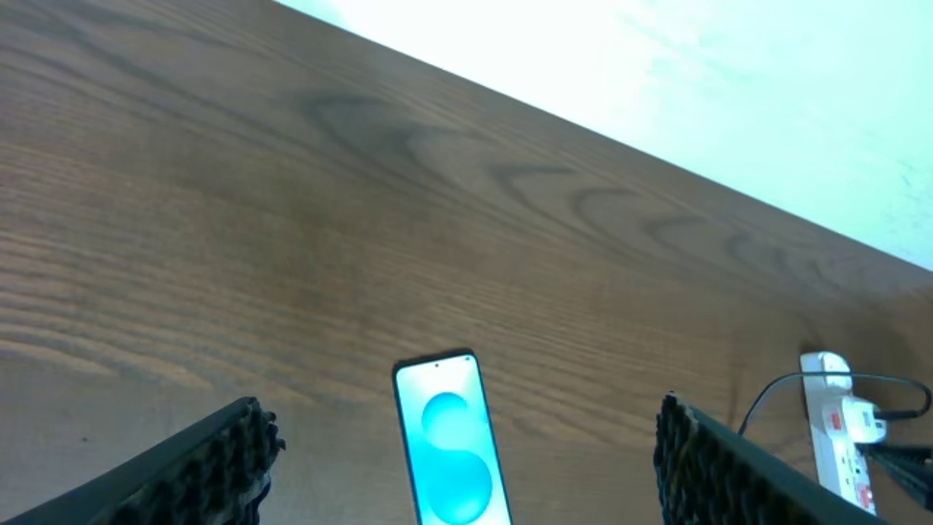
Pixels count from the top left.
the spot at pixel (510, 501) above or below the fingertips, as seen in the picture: below
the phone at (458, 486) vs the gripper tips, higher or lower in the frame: lower
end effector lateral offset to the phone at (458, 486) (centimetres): left 1
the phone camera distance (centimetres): 37
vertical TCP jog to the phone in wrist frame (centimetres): down 25
